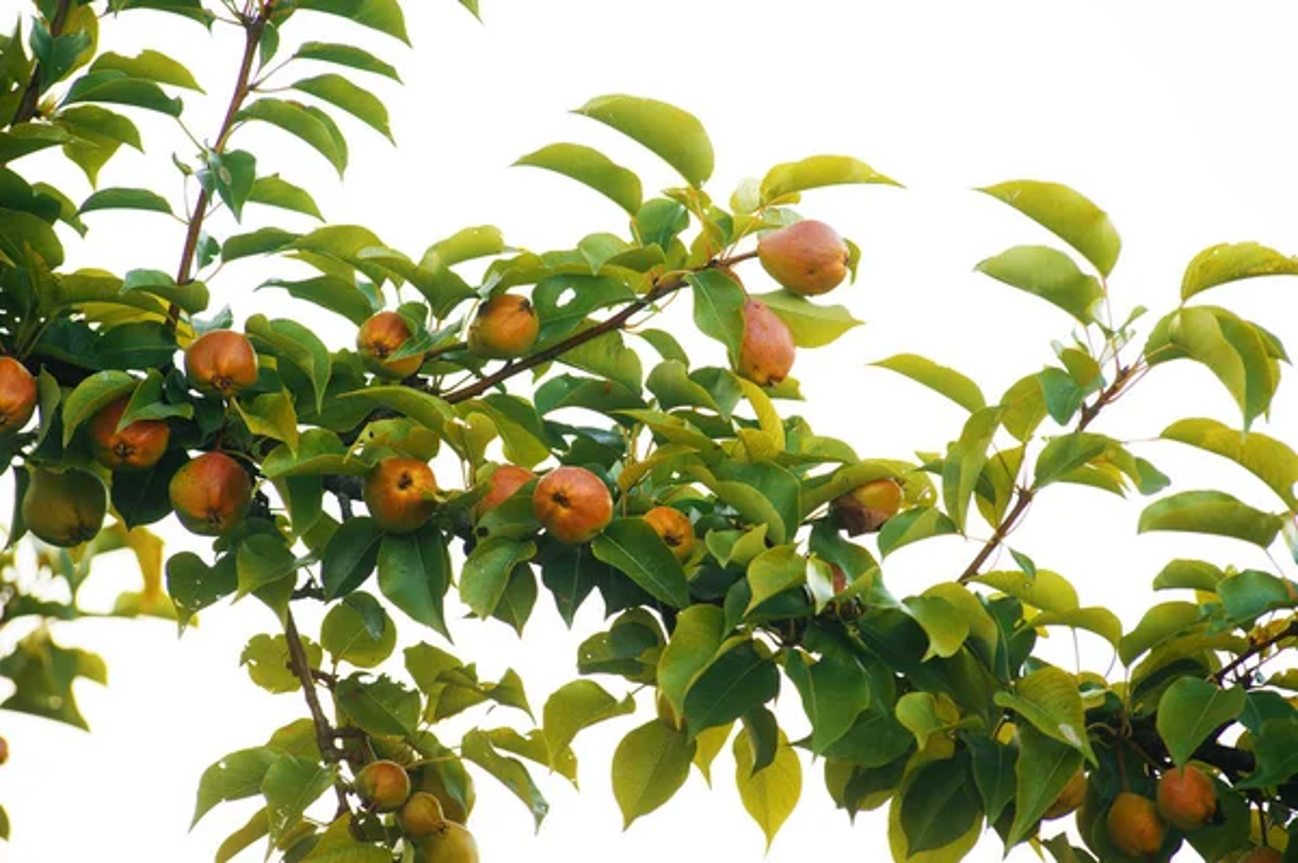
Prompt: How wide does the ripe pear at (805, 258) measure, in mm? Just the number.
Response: 47

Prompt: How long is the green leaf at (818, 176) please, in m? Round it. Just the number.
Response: 0.08

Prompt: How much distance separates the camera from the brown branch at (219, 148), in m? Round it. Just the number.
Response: 1.66

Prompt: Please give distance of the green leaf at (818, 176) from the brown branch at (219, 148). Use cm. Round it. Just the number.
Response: 40

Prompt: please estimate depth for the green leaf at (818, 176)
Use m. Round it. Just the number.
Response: 1.58

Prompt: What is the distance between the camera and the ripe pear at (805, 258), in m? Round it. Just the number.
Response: 1.57

